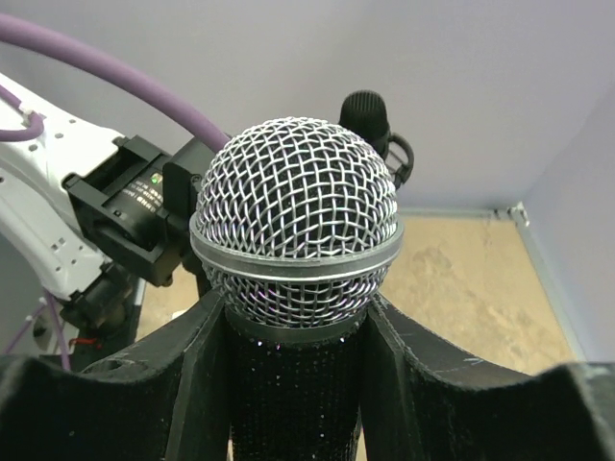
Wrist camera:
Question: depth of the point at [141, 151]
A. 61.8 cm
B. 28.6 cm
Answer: B. 28.6 cm

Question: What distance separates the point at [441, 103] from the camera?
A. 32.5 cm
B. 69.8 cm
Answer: B. 69.8 cm

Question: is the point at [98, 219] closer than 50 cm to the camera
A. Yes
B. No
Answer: A. Yes

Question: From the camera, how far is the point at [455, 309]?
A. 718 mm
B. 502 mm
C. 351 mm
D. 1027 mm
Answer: A. 718 mm

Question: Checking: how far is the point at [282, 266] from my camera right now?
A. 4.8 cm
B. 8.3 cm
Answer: B. 8.3 cm

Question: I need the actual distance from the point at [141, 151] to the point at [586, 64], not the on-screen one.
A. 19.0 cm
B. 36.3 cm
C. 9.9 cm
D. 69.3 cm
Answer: D. 69.3 cm

